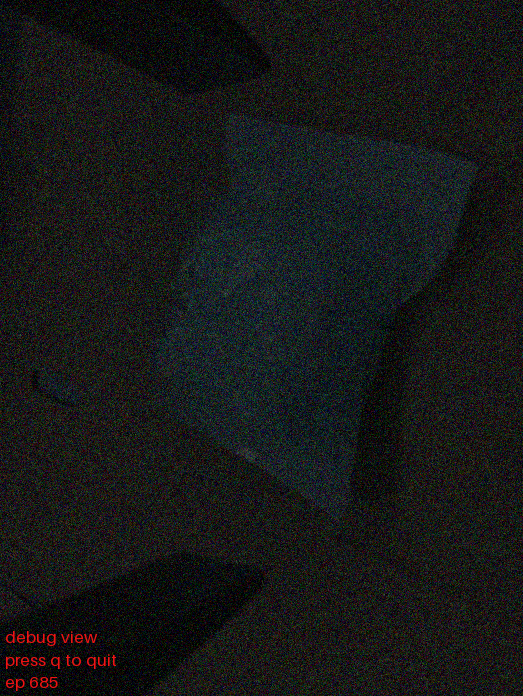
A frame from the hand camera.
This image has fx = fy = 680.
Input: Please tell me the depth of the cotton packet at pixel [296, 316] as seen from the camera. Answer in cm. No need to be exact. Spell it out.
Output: Fourteen centimetres.
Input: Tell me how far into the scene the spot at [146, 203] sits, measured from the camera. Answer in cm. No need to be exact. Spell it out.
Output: Twenty-one centimetres.
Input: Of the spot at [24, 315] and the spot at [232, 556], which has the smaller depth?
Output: The spot at [232, 556].
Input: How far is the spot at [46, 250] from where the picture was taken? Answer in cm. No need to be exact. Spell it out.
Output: Twenty-four centimetres.
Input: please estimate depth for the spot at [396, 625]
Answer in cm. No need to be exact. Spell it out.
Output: Sixteen centimetres.
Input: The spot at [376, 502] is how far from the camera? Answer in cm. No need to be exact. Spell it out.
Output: Seventeen centimetres.
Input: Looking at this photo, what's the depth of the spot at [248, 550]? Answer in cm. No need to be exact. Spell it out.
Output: Nineteen centimetres.
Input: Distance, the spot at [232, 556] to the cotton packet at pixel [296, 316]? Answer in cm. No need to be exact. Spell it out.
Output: Eight centimetres.
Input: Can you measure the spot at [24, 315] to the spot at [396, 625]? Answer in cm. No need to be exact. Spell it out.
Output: Seventeen centimetres.
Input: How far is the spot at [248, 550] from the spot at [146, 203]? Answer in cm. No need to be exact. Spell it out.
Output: Eleven centimetres.
